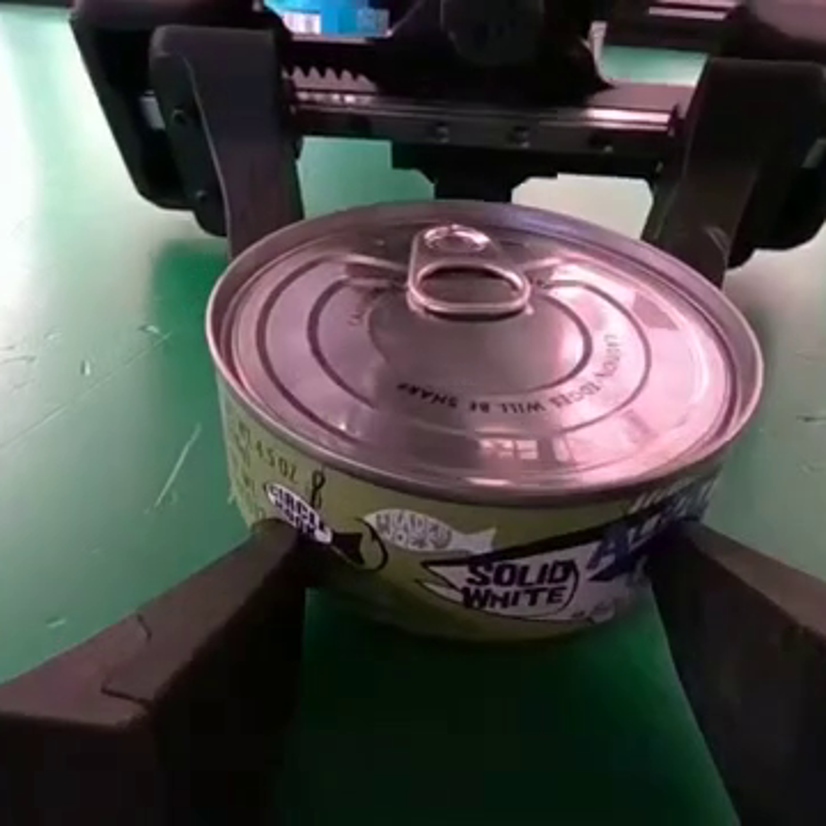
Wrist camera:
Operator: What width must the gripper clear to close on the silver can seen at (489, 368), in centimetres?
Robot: ~6.8 cm
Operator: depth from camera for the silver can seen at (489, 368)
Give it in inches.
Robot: ~4.0 in
